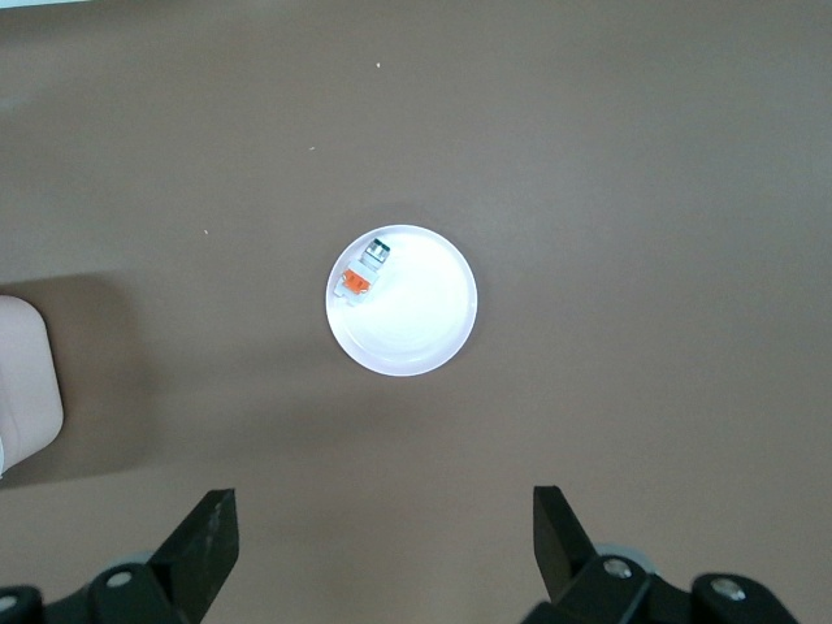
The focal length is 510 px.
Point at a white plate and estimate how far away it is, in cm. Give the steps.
Pixel: (411, 325)
Edges: (325, 300), (476, 300)
Apparent size = 476 - 325 = 151 px
Real size ~ 18.4 cm
Distance = focal length * real size / apparent size = 510 * 18.4 / 151 = 62.1 cm
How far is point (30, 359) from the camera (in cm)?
58.0
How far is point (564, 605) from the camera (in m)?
0.090
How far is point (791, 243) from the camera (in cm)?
62.3
